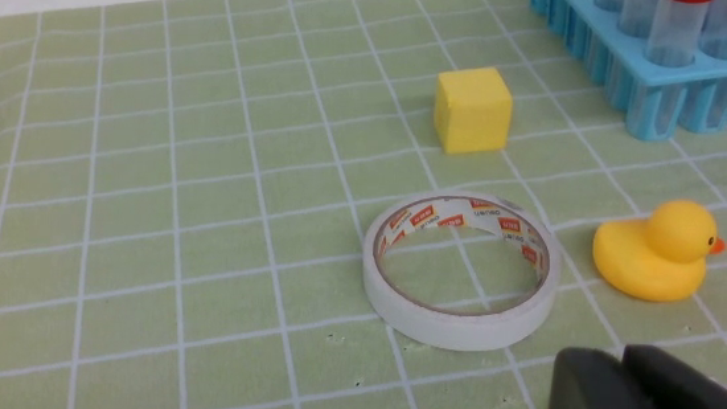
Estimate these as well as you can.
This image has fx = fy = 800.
1. Quick one: is the cube under 2.9 in wide?
Yes
2. For my lab report, what is the width of the tape roll? In inches, please. Leave out the unit.
3.8
3. Next: the tape roll or the blue tube rack, which is closer to the camera?
tape roll
4. what depth is the cube at
In inches, please. Leave out the unit.
19.1
